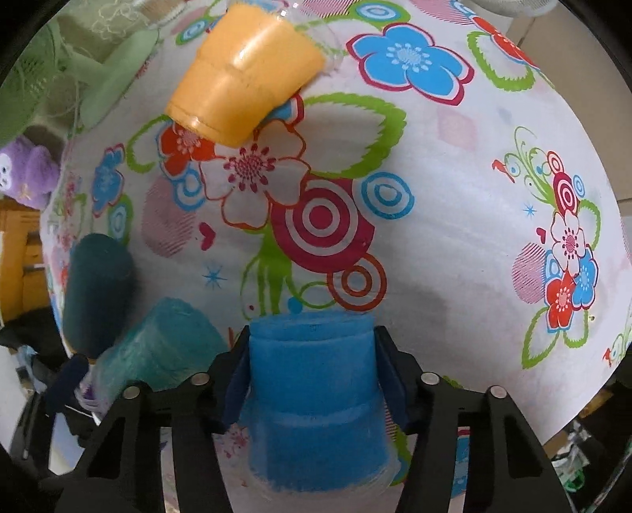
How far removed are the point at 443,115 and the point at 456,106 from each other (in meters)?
0.013

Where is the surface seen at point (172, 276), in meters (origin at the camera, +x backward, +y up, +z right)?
(-0.152, -0.004, -0.101)

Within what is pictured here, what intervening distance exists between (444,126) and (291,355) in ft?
0.460

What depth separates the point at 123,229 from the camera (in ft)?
0.538

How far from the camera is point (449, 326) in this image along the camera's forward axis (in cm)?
11.4

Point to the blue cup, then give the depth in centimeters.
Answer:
(316, 399), 7.9 centimeters

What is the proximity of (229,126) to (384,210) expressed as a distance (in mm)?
90

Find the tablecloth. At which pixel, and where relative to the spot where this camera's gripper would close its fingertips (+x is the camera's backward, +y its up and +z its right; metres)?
(454, 197), offset (0.021, 0.075, 0.072)

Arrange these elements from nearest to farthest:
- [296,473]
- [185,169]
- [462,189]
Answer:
[296,473], [462,189], [185,169]

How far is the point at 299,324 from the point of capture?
8.6 centimetres

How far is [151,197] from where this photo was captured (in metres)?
0.153

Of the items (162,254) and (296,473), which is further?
(162,254)

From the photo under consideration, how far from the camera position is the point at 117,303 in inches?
5.70

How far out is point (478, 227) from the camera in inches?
4.19

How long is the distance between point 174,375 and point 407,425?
0.105m

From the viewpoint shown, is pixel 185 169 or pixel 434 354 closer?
pixel 434 354

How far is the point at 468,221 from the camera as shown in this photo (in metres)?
0.108

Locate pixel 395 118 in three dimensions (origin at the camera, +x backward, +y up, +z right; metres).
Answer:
(-0.111, 0.085, 0.046)

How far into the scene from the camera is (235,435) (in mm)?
152
